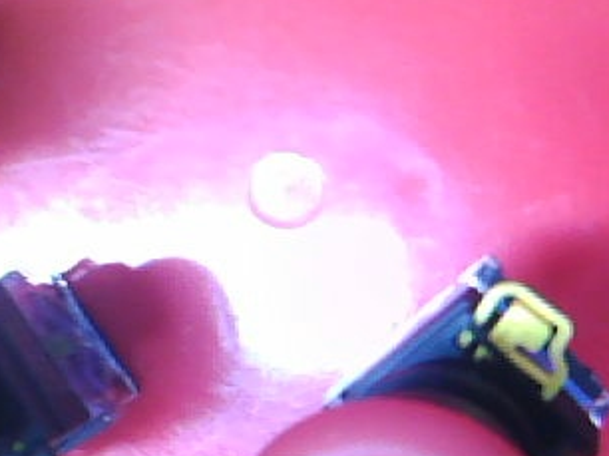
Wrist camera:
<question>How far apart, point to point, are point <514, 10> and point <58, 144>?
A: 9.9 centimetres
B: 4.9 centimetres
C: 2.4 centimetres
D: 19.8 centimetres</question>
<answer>A</answer>
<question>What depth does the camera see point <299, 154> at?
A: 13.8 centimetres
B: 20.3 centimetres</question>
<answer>B</answer>
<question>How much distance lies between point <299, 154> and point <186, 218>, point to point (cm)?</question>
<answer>2.8 centimetres</answer>
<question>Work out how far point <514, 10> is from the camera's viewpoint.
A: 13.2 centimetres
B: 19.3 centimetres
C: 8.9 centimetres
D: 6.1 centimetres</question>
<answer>B</answer>
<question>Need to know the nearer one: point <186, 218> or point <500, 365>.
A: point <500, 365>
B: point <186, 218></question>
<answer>A</answer>
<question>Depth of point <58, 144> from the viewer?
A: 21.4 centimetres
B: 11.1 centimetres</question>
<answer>A</answer>
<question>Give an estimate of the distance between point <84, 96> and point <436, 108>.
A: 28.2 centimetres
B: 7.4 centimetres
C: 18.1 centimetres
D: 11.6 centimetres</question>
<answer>B</answer>
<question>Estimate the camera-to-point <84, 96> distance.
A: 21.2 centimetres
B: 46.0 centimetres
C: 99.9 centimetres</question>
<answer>A</answer>
